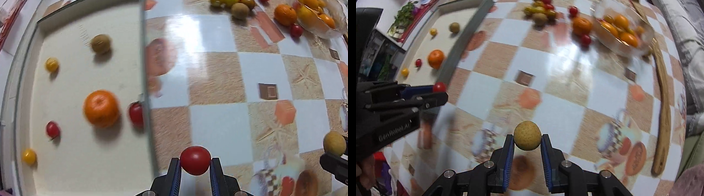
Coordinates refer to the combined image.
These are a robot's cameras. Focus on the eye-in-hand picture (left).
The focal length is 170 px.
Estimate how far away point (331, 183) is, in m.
0.171
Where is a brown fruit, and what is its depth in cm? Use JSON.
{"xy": [101, 43], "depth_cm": 16.6}
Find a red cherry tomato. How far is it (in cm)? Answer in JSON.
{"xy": [195, 160], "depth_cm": 11.5}
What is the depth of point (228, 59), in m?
0.196
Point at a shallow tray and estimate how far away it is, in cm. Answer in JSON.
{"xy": [146, 86], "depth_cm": 17.6}
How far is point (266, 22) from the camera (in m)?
0.211
